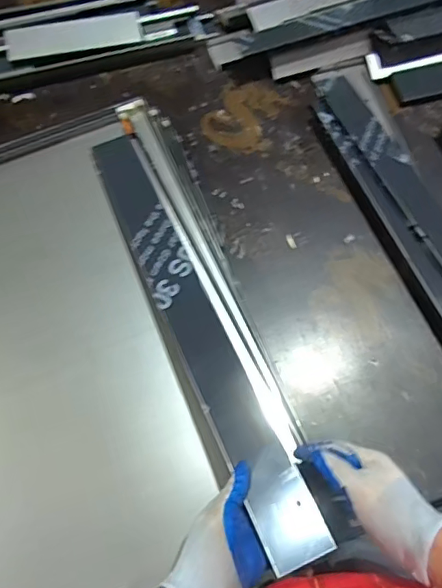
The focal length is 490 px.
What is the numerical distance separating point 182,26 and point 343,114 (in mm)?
363

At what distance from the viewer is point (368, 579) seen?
50.7 cm

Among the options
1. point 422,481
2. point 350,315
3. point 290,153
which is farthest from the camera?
point 290,153

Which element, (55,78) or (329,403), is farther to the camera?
(55,78)

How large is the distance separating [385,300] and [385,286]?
0.075 feet

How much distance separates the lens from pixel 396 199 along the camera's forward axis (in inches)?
31.43

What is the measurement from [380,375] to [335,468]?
262 mm

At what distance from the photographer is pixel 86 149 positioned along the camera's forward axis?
2.765ft

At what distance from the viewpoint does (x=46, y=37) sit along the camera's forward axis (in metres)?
0.902

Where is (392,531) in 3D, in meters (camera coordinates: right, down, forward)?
(0.159, 0.220, 0.454)

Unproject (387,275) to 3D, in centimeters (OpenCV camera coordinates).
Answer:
(26.9, -2.9, 79.5)

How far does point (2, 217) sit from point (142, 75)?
0.384m

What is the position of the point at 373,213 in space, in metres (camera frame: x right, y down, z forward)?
(0.250, -0.132, 0.809)

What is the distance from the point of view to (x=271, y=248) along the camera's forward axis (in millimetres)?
824

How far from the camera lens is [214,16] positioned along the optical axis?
0.954 metres

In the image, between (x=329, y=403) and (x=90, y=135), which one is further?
(x=90, y=135)

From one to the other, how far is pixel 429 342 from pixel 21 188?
70.0cm

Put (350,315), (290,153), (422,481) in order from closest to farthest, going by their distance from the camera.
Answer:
(422,481) → (350,315) → (290,153)

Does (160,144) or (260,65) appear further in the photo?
(260,65)

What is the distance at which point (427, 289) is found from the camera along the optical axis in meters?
0.751

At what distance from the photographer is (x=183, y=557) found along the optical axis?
0.471 m

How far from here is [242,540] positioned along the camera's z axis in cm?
50.0

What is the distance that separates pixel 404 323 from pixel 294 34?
0.577 m
